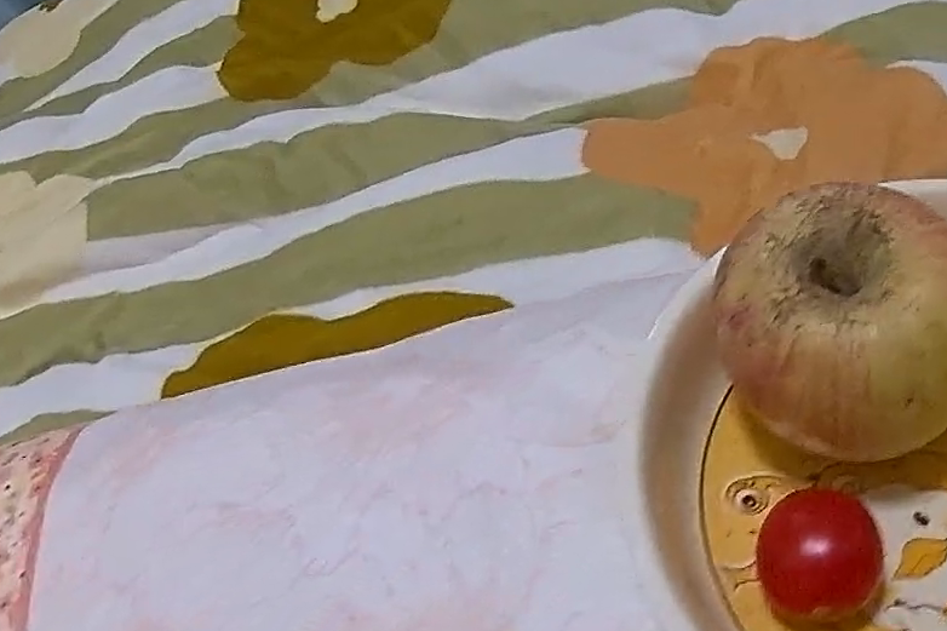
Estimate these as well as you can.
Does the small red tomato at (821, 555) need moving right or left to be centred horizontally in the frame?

Left

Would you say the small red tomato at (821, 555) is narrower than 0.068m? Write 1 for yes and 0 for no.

1

